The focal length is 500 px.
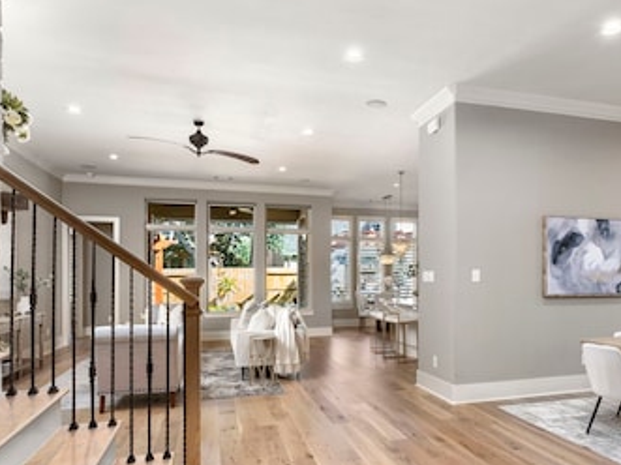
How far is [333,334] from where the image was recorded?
1063 centimetres

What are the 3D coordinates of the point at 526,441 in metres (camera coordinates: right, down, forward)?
(1.68, 1.62, 3.54)

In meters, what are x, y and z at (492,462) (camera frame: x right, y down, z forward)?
(1.27, 1.59, 3.18)

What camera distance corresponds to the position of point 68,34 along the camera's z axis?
13.7ft

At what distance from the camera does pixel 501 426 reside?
3923 mm

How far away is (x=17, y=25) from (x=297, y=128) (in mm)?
3084

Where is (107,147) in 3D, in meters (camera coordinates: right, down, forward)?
(-2.78, -1.16, 7.54)

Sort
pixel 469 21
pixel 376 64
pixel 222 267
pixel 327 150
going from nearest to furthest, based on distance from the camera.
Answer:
pixel 469 21 → pixel 376 64 → pixel 327 150 → pixel 222 267

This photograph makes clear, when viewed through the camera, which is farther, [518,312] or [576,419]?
[518,312]

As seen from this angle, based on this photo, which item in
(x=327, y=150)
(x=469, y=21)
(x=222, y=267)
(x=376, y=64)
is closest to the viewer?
(x=469, y=21)

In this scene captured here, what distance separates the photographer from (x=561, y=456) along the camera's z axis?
126 inches

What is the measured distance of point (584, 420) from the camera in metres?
3.96

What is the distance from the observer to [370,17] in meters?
3.68

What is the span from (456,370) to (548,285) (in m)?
1.37

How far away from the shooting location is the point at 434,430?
12.8 ft

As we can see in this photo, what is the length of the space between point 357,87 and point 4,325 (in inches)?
189

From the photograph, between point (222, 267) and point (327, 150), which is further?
point (222, 267)

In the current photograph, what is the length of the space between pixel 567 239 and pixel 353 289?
7172 millimetres

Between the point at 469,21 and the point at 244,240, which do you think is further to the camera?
the point at 244,240

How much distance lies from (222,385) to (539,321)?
369 cm

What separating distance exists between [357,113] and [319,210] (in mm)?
5092

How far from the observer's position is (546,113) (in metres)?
5.20

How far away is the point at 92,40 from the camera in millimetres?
4252
